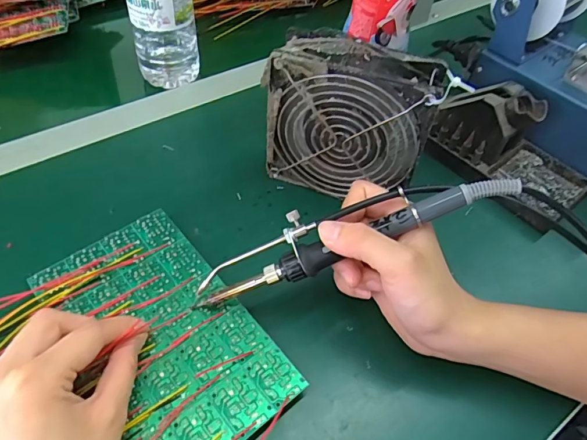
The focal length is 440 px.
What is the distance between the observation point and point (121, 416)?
9.02 inches

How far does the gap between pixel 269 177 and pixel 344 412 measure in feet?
0.666

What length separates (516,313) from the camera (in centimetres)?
26.5

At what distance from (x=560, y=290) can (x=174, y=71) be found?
16.79 inches

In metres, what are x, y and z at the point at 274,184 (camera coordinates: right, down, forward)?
(-0.017, -0.031, 0.389)

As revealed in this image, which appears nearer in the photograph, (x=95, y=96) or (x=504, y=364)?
(x=504, y=364)

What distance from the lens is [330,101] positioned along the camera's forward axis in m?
0.314

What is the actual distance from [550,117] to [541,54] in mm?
71

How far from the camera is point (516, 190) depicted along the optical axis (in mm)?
253

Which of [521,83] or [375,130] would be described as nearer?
[375,130]

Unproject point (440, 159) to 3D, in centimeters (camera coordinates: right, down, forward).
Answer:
(13.7, -5.7, 41.3)

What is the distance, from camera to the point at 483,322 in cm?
26.0

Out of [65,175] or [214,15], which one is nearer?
[65,175]

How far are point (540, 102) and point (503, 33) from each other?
0.077 metres

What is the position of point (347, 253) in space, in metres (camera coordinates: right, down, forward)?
(0.031, 0.020, 0.259)

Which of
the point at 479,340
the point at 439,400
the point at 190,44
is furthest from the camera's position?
the point at 190,44

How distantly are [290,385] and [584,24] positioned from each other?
0.811m

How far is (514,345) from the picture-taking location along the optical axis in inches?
10.07

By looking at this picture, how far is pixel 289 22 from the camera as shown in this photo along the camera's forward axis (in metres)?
0.624

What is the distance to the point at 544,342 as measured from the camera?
255 millimetres

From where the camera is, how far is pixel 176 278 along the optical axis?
1.016 feet

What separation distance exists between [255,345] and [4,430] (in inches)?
5.35

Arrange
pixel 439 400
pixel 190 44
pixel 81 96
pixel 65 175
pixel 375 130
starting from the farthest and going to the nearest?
pixel 81 96, pixel 190 44, pixel 65 175, pixel 375 130, pixel 439 400
